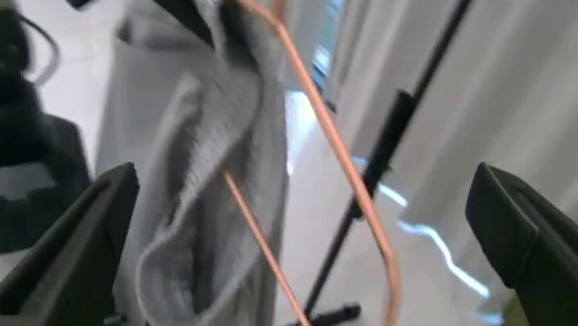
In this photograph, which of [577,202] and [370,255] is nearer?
[577,202]

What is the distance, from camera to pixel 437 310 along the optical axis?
1379 mm

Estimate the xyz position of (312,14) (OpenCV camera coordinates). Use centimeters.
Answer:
(10.4, -65.0, 198.2)

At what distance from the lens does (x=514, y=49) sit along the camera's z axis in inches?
49.66

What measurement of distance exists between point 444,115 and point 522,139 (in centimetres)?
28.0

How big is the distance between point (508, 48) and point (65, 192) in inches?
48.35

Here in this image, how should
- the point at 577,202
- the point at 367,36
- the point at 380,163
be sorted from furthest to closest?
the point at 367,36 → the point at 577,202 → the point at 380,163

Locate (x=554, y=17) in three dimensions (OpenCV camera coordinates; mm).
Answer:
(680, -373, 1171)

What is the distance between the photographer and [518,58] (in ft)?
4.120

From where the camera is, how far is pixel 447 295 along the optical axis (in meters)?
1.432

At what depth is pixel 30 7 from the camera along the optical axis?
2.239 metres

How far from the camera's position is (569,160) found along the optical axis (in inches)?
45.85

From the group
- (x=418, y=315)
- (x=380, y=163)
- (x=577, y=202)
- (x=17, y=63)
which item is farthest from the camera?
(x=418, y=315)

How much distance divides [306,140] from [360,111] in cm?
27.6

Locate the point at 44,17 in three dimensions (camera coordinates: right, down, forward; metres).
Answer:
(-1.226, -0.731, 2.193)

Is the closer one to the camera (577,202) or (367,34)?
(577,202)

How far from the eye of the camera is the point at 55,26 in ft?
7.010

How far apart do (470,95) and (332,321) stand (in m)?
0.803

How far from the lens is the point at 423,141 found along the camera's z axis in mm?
1587

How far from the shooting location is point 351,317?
1.257m

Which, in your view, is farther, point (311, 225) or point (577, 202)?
point (311, 225)

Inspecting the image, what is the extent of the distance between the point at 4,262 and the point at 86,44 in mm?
1939

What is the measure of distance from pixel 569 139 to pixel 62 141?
3.880 ft
